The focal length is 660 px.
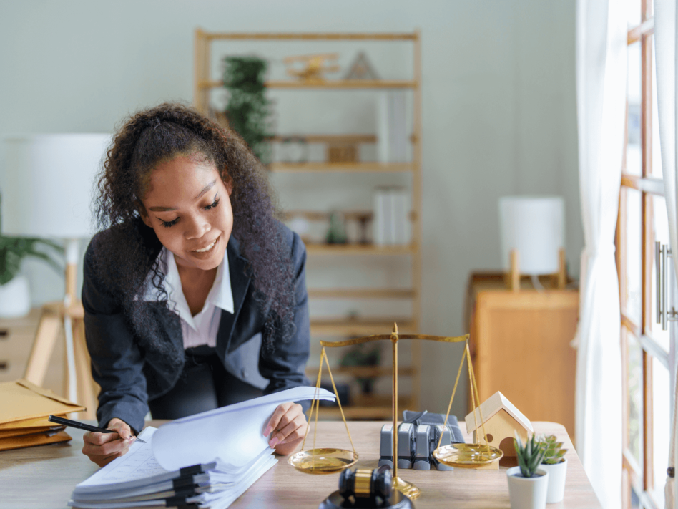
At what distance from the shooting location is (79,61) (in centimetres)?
341

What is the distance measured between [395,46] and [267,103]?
75 cm

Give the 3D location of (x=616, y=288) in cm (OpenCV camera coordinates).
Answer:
(88, 11, 209)

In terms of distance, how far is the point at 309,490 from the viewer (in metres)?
1.04

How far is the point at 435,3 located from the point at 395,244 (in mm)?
1227

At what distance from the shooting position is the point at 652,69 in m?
1.95

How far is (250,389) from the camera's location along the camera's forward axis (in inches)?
64.1

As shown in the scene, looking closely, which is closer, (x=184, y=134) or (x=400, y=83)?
(x=184, y=134)

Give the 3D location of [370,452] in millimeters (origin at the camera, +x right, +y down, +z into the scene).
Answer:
(57, 357, 1183)

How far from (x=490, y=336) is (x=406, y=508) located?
68.5 inches

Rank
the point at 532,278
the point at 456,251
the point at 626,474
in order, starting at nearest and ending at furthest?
the point at 626,474, the point at 532,278, the point at 456,251

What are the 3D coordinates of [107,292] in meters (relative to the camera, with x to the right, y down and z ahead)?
(-0.50, 0.08, 1.43)

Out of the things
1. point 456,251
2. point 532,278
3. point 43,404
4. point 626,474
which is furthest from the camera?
point 456,251

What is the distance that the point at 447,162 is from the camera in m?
3.36

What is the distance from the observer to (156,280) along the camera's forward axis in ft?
4.86

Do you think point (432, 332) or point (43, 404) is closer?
point (43, 404)

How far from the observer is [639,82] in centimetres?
208

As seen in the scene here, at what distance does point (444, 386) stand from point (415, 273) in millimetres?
720

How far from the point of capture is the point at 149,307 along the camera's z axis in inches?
57.0

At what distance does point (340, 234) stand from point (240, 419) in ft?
7.38

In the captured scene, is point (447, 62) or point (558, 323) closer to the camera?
point (558, 323)

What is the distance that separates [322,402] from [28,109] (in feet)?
7.14

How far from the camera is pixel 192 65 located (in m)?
3.38
